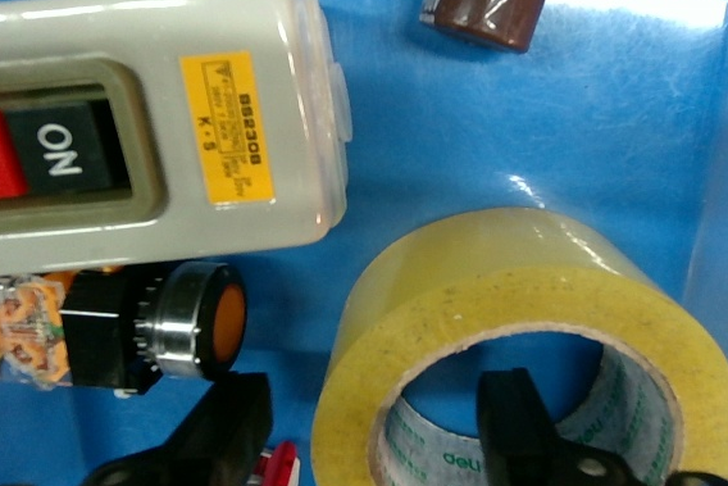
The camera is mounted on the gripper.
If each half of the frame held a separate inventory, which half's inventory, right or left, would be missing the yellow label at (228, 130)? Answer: right
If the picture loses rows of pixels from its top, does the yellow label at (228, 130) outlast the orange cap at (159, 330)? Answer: no
